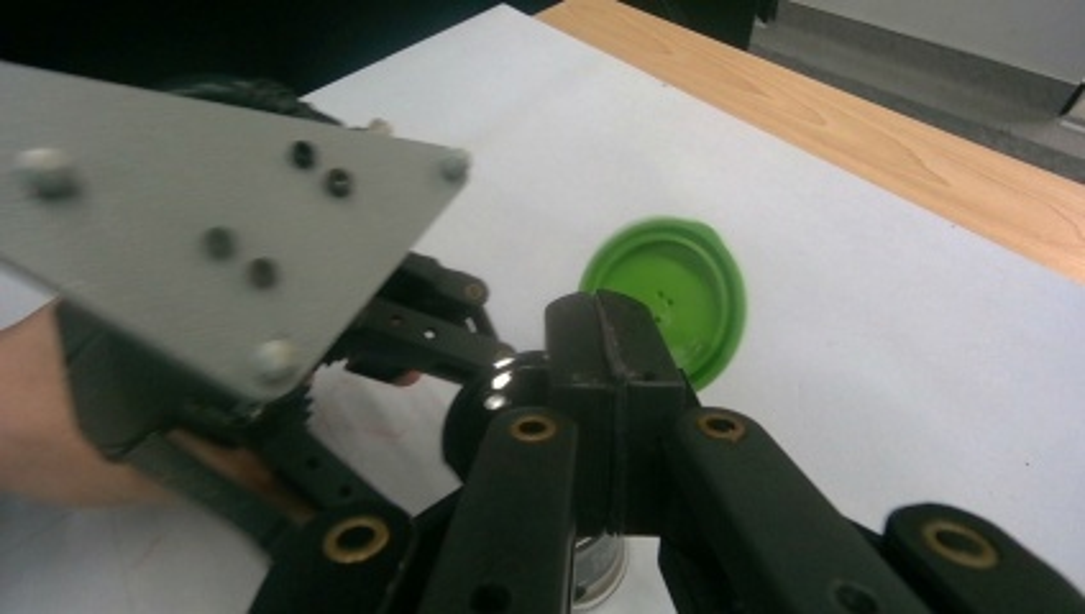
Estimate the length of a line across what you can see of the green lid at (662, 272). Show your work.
True size: about 3.6 cm
Endpoints: (617, 233), (738, 338)
Size in pixels = sqrt((738 - 617)^2 + (338 - 233)^2) = 160 px
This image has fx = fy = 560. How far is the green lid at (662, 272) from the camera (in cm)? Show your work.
Distance = focal length * true size / size in pixels = 560 * 3.6 / 160 = 12.6 cm
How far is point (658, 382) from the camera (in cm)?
8.7
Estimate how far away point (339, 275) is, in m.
0.073
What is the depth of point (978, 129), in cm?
130.8
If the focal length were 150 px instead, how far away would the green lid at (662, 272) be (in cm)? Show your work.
Distance = focal length * true size / size in pixels = 150 * 3.6 / 160 = 3.4 cm
